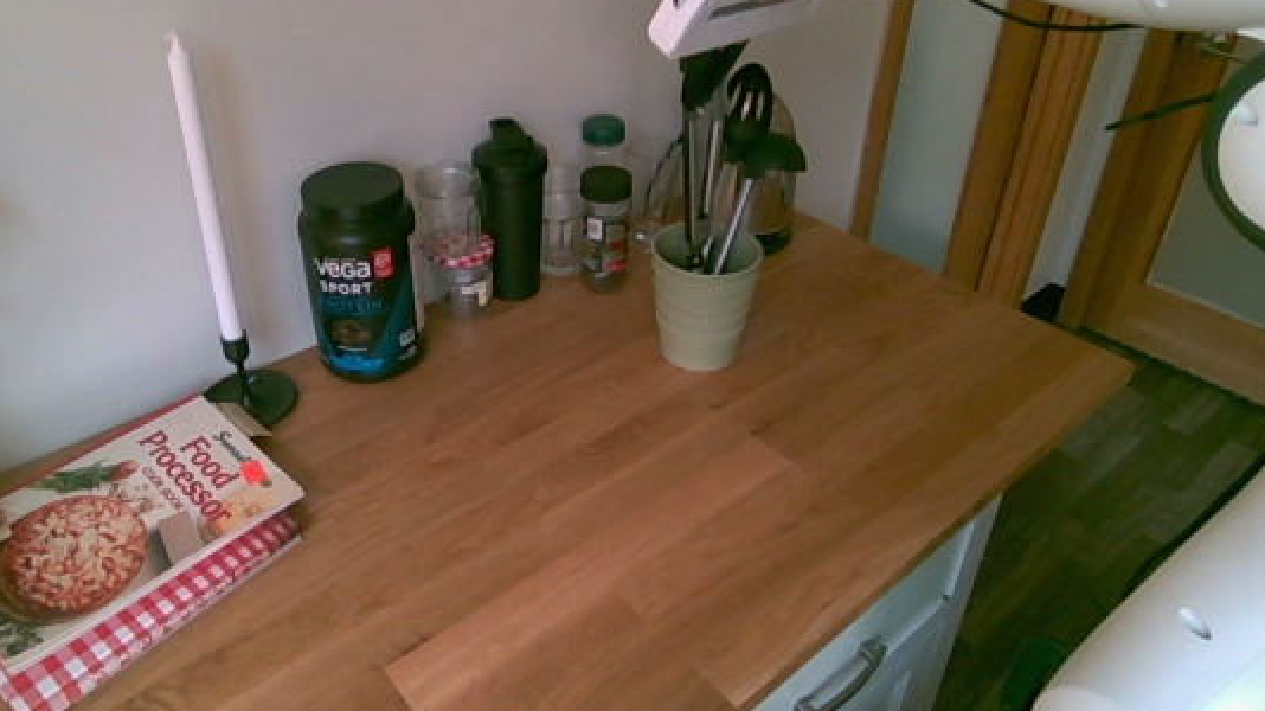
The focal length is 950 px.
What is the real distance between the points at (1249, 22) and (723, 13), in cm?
42.6
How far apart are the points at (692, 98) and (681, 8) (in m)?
0.155
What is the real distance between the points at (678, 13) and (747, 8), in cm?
8.1
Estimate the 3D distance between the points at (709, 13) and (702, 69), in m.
0.105
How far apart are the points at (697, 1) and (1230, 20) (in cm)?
39.9
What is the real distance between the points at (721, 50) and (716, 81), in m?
0.049
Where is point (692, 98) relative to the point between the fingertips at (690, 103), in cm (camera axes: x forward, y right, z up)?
-1.9, -0.1, 0.2
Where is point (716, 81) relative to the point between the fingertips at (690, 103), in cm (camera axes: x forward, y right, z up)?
-2.8, 2.1, 1.7
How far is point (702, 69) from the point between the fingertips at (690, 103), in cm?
5.6
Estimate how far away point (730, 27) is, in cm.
84.8
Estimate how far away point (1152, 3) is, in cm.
48.2
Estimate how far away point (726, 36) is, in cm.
85.6
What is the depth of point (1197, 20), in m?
0.468
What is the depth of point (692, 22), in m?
0.805
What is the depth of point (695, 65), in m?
0.916
